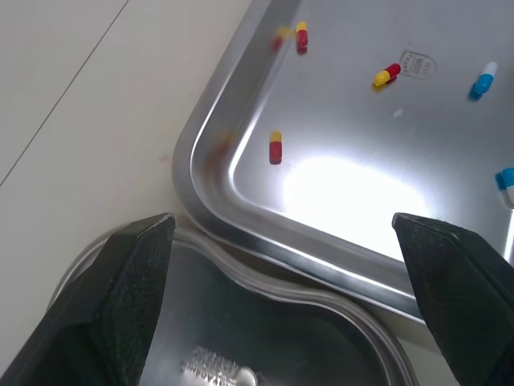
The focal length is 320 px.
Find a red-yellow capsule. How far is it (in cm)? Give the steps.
Position in the image: (275, 137)
Edges: (275, 131), (275, 164)
Size in pixels = 164 - 131 = 33 px
Actual size ≈ 2.2 cm
Depth = focal length × actual size / size in pixels = 320 × 2.2 / 33 = 21.3 cm
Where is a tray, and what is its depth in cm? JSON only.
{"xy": [413, 146], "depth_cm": 19.2}
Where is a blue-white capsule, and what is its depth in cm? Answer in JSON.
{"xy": [486, 78], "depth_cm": 19.6}
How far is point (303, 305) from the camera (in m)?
0.149
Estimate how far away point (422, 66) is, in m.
0.211
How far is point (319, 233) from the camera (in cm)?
17.9
